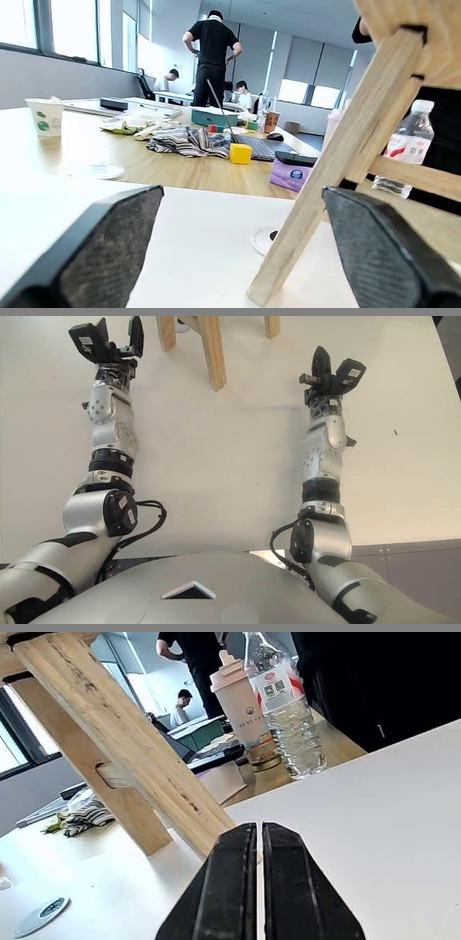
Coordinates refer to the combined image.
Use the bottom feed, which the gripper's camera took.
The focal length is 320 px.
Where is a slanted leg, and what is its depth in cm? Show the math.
Pixel: (126, 747)
Endpoints: (106, 754), (146, 718)
Size in pixels = √((146 − 106)² + (754 − 718)²) = 54 px
True size ≈ 4.0 cm
Distance = focal length × true size / size in pixels = 320 × 4.0 / 54 = 23.7 cm
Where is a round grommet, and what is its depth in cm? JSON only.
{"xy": [42, 918], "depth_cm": 33.7}
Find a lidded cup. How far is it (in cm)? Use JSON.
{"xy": [236, 699], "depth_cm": 55.1}
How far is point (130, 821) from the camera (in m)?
0.368
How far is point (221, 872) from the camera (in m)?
0.071
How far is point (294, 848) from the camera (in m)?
0.077
